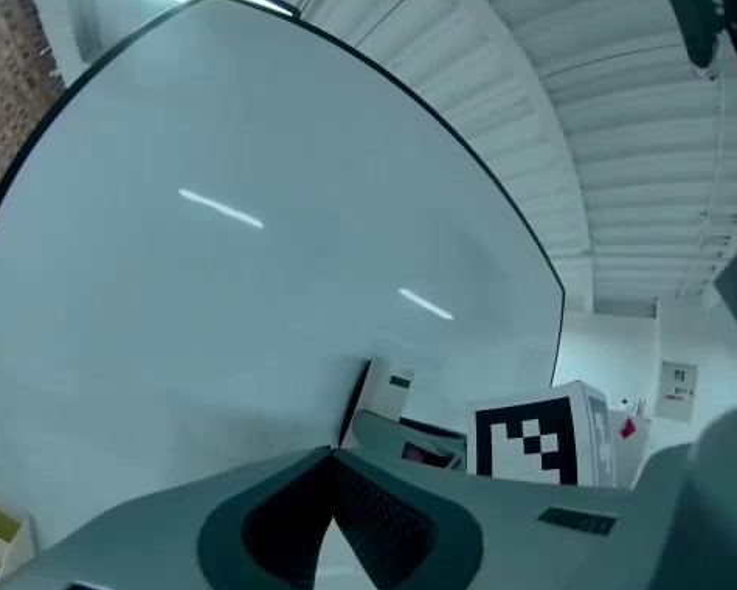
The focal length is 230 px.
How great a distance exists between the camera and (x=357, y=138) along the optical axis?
0.28 m

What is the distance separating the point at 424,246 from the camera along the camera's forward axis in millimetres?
331

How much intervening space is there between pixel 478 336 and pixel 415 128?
1.193 feet

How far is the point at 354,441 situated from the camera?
0.21m

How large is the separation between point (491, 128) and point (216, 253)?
1917 millimetres

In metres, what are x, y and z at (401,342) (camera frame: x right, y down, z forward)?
(0.042, 0.059, 0.295)

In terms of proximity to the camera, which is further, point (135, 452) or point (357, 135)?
point (357, 135)

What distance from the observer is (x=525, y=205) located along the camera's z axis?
6.299ft

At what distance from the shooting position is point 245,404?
0.19 m

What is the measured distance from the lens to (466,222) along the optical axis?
0.40m

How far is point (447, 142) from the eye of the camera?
39.8cm

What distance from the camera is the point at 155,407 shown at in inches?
5.57

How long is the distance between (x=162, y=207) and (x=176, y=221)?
2.0cm

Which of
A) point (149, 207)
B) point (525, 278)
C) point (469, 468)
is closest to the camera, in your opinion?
point (469, 468)

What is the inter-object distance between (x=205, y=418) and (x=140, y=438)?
0.07 m

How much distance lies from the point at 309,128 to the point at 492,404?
320 millimetres

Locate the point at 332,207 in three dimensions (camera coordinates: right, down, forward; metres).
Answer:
(-0.038, -0.098, 0.254)

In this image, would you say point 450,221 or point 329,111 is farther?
point 450,221

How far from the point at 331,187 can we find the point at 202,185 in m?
0.14

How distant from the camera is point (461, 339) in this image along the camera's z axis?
36.9 centimetres

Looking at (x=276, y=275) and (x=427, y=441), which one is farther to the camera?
(x=276, y=275)

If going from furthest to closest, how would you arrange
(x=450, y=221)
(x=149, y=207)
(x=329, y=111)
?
(x=450, y=221)
(x=329, y=111)
(x=149, y=207)

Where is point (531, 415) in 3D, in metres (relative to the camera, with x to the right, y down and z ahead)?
(0.093, 0.064, 0.110)
